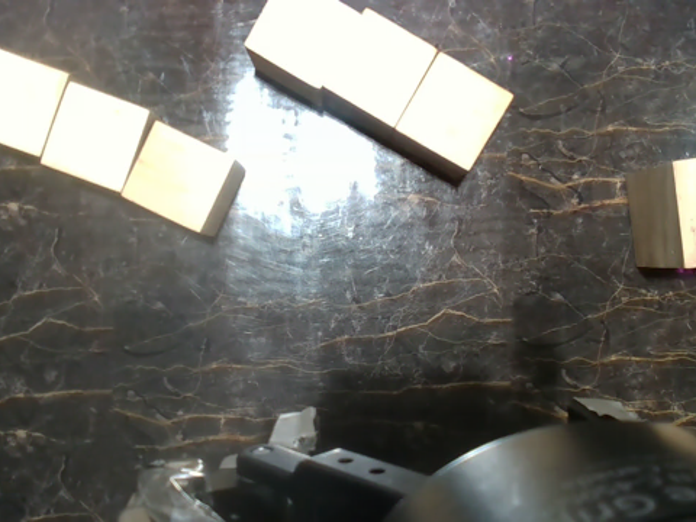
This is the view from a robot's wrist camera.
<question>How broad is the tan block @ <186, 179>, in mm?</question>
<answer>63 millimetres</answer>
